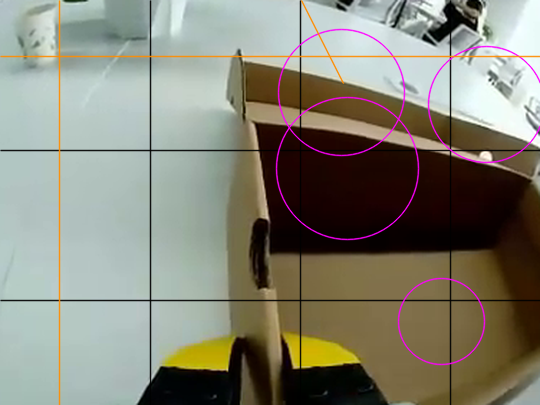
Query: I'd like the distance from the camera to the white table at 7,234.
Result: Roughly 16.3 centimeters.
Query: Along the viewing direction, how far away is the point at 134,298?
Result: Roughly 16.7 centimeters.
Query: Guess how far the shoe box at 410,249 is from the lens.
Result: Roughly 23.0 centimeters.
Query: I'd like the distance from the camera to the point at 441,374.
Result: Roughly 16.5 centimeters.
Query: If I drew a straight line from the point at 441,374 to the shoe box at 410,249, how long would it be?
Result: Roughly 10.6 centimeters.
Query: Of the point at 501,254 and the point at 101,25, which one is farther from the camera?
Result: The point at 101,25.
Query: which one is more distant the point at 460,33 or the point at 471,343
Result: The point at 460,33.
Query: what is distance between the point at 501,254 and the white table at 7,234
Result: Roughly 45.1 centimeters.
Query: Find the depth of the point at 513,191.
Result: Roughly 22.0 centimeters.
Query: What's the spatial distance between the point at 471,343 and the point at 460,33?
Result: Roughly 309.6 centimeters.
